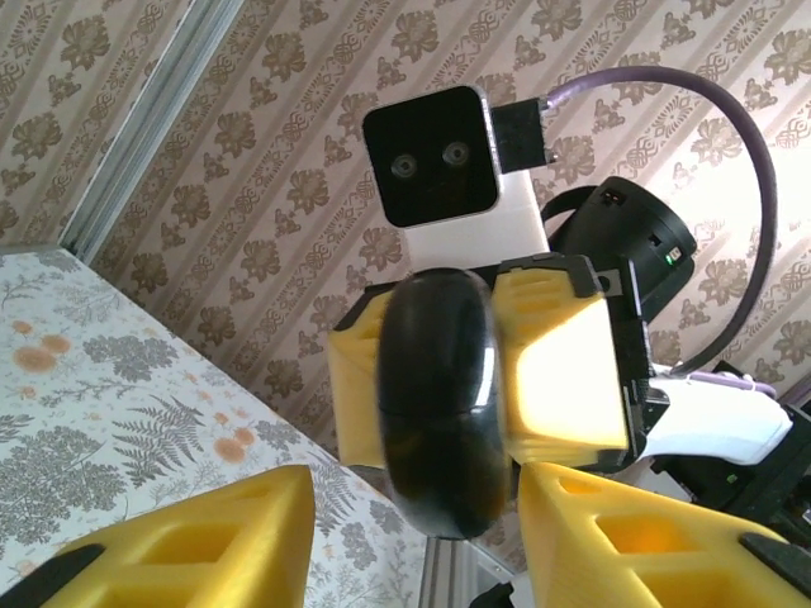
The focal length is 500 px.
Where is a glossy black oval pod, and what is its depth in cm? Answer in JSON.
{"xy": [437, 355], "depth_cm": 7.7}
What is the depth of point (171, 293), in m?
0.813
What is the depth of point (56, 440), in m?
0.480
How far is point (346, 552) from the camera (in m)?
0.608
